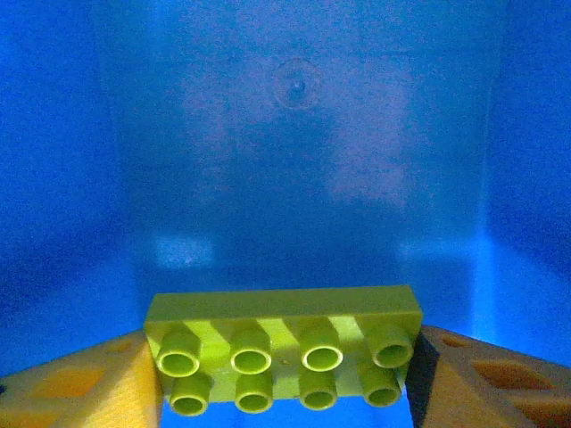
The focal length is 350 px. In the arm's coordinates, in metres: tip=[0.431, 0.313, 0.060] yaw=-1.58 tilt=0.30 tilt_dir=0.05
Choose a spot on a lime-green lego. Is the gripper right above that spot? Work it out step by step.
Lime-green lego: at (284, 343)
Going straight down, the gripper lands at: (286, 347)
Gap right in the image ≈ -0.001 m
Gap up in the image ≈ 0.005 m
Image right, in the arm's axes = (cos(yaw), sin(yaw)) = (cos(-1.58), sin(-1.58)) = (-0.009, -1.000)
Image up, in the arm's axes = (-sin(yaw), cos(yaw)) = (1.000, -0.009)
Move = gap right × image right + gap up × image up = -0.001 × (-0.009, -1.000) + 0.005 × (1.000, -0.009) = (0.005, 0.001) m
New position = tip + move = (0.431, 0.313) + (0.005, 0.001) = (0.436, 0.314) m
Length of the move = √(0.005² + 0.001²) = 0.005 m
Lined up (within 0.02 m)? 0.005 < 0.02, so yes
